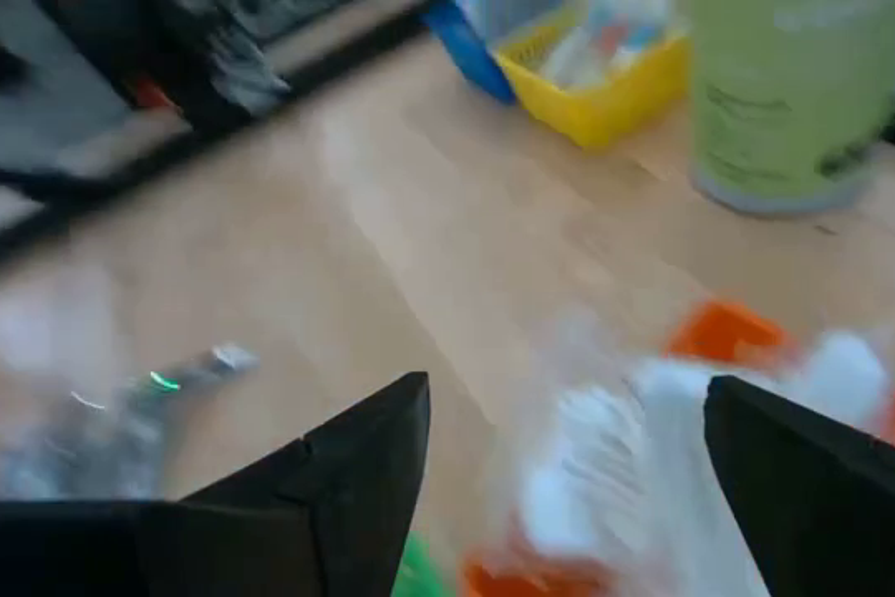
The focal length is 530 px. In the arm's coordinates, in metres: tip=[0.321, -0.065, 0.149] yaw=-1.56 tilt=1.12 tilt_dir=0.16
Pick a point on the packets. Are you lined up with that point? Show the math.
Packets: at (643, 433)
Spot straight below the gripper: (612, 514)
Offset right in the image ~ 0.013 m
Offset up in the image ~ 0.022 m
Image right, in the arm's axes = (cos(yaw), sin(yaw)) = (cos(-1.56), sin(-1.56)) = (0.011, -1.000)
Image up, in the arm's axes = (-sin(yaw), cos(yaw)) = (1.000, 0.011)
Move = offset right * image right + offset up * image up = 0.013 * (0.011, -1.000) + 0.022 * (1.000, 0.011) = (0.022, -0.013) m
Goal = tip + move = (0.321, -0.065) + (0.022, -0.013) = (0.343, -0.078) m
Length of the move = sqrt(0.022**2 + (-0.013)**2) = 0.026 m
Lined up (within 0.02 m)? 0.026 >= 0.02, so no
